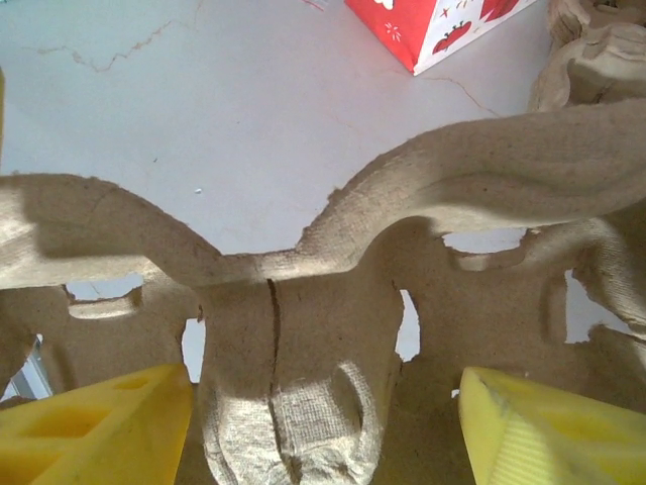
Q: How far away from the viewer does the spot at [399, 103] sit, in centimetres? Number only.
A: 35.5
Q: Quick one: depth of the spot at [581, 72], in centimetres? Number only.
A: 29.4
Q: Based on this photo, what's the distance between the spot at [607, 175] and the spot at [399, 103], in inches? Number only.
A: 12.3
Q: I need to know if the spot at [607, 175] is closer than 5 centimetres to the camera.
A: No
